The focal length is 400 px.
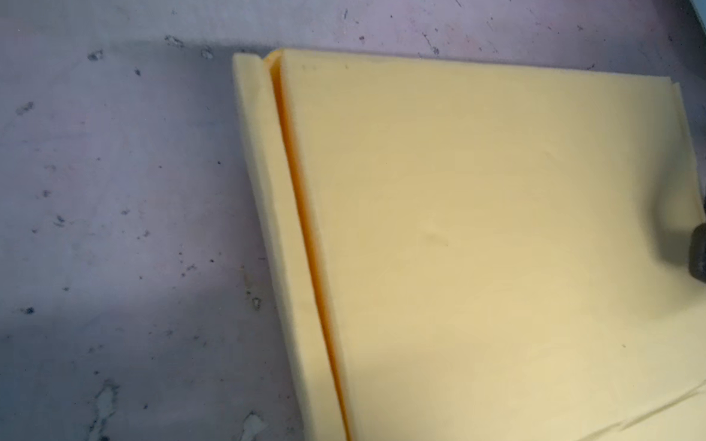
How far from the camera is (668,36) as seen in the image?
0.23 meters

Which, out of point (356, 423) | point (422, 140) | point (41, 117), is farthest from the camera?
point (41, 117)

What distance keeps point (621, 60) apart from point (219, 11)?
193 mm

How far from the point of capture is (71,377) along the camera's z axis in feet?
0.35

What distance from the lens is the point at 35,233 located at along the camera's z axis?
11.6 centimetres

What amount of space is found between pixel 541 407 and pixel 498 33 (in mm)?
153

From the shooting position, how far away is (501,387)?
0.09 metres

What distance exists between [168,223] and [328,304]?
64mm

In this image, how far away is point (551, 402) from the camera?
0.10 m

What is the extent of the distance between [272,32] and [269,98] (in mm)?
67

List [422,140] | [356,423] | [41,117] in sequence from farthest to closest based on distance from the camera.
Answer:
1. [41,117]
2. [422,140]
3. [356,423]

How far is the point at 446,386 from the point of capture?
0.09 m

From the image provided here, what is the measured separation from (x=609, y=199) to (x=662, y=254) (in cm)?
2.7

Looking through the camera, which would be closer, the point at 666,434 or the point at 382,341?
the point at 382,341

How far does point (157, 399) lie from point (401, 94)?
0.326 feet

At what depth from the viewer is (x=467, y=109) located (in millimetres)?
112

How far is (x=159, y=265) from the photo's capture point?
122 mm

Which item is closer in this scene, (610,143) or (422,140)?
(422,140)

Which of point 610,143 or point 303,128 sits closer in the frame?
point 303,128

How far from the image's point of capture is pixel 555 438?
0.09m

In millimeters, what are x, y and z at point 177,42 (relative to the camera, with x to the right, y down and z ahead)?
(-52, -49, 143)

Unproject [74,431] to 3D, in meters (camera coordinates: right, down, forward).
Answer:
(-0.070, 0.051, 0.104)

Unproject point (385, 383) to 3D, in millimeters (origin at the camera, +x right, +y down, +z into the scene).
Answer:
(7, 34, 84)
